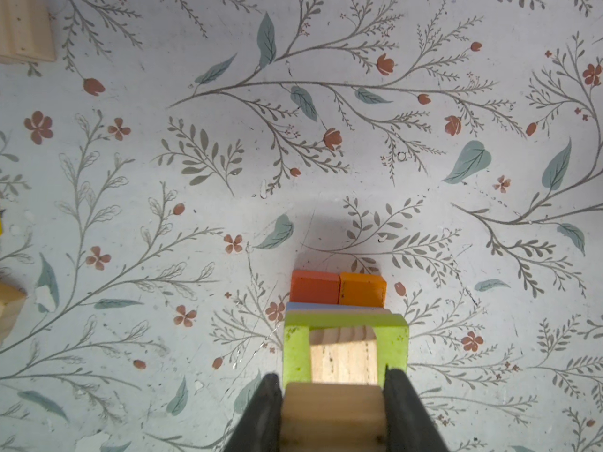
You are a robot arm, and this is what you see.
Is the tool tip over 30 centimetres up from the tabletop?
No
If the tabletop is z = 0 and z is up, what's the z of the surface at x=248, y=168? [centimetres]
Approx. 0.0 centimetres
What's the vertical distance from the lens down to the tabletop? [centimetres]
Approx. 20.2 centimetres
